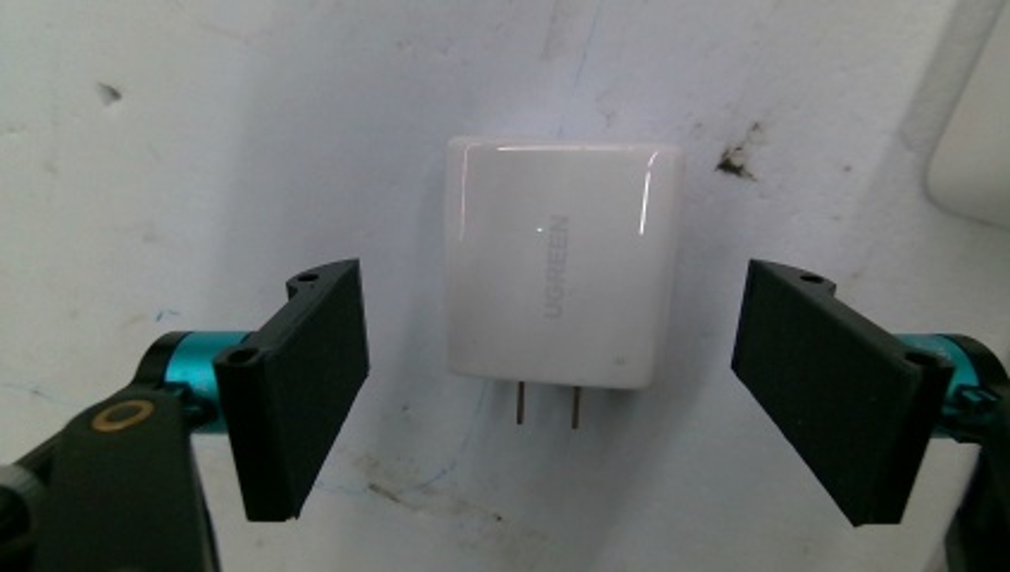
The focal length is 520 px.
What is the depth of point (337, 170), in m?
0.128
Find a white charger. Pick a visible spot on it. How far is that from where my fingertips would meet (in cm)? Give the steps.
Where the fingertips would meet: at (549, 320), depth: about 11.4 cm
White charger: at (563, 208), depth: about 10.3 cm
Ahead = object depth - fingertip depth = 10.3 - 11.4 = -1.1 cm
Right of the fingertips: about 0.2 cm
Down from the fingertips: about -2.3 cm
Total distance = sqrt(ahead^2 + right^2 + down^2) = sqrt((-1.1)^2 + 0.2^2 + (-2.3)^2) = 2.6 cm
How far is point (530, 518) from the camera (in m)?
0.143
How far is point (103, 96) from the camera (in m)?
0.130
